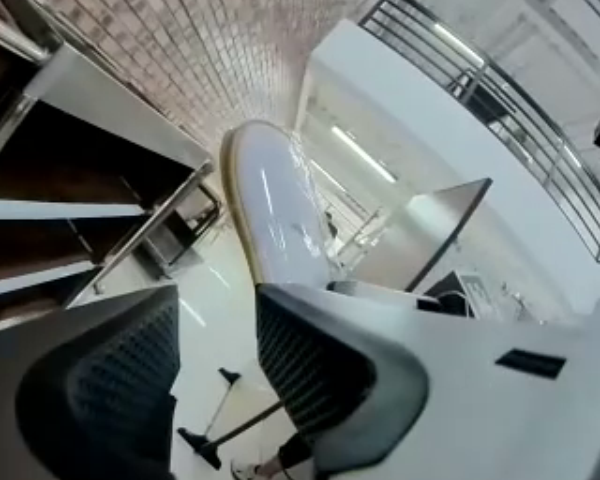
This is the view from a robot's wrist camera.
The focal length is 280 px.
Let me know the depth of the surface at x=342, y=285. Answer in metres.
Around 0.251 m.
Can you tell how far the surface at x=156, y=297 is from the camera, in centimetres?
Around 9.0 cm.
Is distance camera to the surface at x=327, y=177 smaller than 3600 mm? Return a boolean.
False
